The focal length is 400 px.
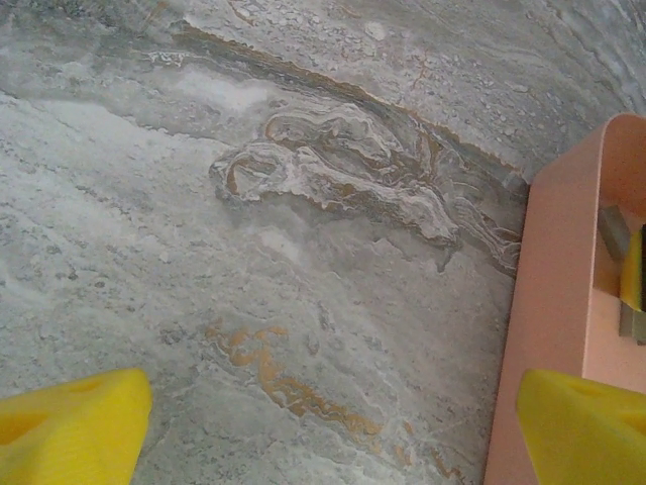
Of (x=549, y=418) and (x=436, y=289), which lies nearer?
(x=549, y=418)

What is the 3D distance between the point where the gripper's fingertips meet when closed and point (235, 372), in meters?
0.05

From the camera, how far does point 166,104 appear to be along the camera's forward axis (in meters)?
0.15

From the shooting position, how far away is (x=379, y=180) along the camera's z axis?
16.8cm

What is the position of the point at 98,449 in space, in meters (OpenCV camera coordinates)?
(-0.044, 0.039, 0.074)

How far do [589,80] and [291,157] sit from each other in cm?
19.2

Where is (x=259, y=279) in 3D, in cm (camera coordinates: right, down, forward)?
(-2.4, 1.3, 14.2)

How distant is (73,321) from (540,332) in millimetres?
160

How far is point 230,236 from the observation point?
14.2cm

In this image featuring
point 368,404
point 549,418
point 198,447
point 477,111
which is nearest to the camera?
point 549,418

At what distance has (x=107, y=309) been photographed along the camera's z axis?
4.90 inches

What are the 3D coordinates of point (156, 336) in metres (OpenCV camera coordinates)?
(-0.055, 0.030, 0.127)

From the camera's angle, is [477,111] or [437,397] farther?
[477,111]

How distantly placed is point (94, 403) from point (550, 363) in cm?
13.7

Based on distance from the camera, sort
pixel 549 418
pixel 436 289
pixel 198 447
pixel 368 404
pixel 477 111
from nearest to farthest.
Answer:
pixel 549 418 → pixel 198 447 → pixel 368 404 → pixel 436 289 → pixel 477 111

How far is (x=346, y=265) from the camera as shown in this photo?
15.4 cm

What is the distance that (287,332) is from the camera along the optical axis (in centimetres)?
14.0

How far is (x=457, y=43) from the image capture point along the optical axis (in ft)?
0.66

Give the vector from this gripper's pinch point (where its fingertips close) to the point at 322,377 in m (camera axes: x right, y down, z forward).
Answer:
(-0.003, 0.013, 0.048)

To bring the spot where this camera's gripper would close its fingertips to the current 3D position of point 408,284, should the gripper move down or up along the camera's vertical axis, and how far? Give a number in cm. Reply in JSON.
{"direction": "up", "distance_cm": 1.8}

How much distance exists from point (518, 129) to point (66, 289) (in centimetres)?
20.8

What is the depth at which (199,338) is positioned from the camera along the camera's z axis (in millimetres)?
131

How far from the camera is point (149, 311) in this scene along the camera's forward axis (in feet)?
0.42

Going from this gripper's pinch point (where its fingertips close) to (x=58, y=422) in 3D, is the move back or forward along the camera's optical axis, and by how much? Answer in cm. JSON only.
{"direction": "back", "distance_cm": 2.7}

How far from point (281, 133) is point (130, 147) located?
5.5 cm

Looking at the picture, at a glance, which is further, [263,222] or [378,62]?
[378,62]

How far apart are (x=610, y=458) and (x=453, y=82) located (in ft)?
0.57
